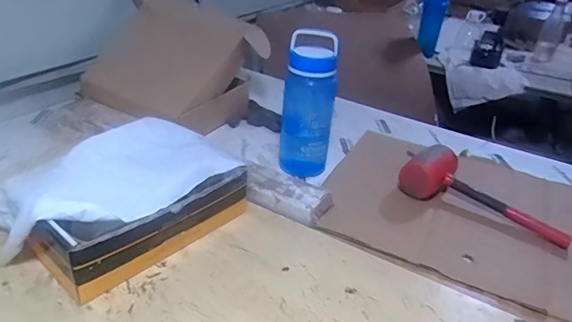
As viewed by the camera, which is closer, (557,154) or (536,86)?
(536,86)

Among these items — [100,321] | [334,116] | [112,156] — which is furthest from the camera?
[334,116]

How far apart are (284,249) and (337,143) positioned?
47.0cm

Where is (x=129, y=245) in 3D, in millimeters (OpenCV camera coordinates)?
(-214, 115, 604)

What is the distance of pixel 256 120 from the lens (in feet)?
3.788

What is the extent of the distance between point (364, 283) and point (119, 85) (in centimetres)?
80.2

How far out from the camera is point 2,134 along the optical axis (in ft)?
3.305

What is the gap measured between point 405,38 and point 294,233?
4.078ft

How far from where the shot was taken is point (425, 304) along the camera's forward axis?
631mm

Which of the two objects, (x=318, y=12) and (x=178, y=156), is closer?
(x=178, y=156)

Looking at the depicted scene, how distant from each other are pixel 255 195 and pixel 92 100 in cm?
56.2

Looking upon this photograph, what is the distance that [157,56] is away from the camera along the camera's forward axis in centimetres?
111.8

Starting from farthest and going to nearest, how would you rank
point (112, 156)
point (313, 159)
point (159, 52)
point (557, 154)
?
1. point (557, 154)
2. point (159, 52)
3. point (313, 159)
4. point (112, 156)

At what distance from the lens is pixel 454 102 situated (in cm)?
174.7

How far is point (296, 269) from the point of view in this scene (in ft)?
2.229

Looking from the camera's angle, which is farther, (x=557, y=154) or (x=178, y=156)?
(x=557, y=154)

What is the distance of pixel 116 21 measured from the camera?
1135 mm

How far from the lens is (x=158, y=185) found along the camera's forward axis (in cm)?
72.0

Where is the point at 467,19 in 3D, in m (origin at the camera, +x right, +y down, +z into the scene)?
(0.845, -0.658, 2.059)

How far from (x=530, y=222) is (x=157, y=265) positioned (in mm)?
661

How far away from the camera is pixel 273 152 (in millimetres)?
1026

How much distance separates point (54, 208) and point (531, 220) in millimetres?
796

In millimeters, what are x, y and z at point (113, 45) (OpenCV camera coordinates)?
(-438, -294, 1124)
